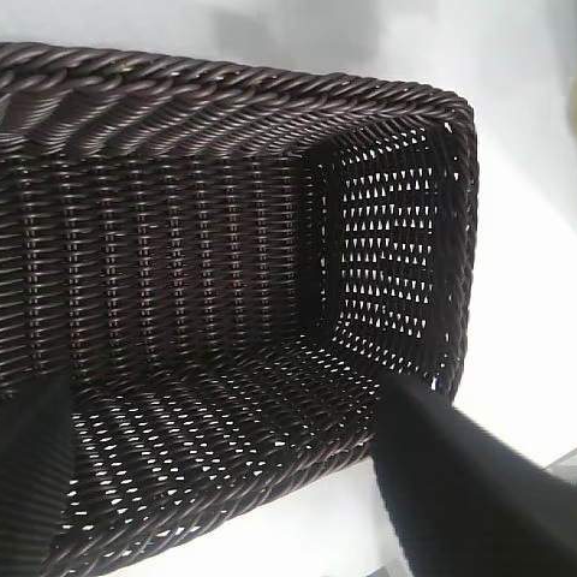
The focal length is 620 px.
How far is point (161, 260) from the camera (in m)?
0.33
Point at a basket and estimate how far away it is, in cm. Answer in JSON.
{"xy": [186, 301], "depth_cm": 34.2}
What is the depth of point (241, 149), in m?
0.34
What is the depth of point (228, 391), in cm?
32.9
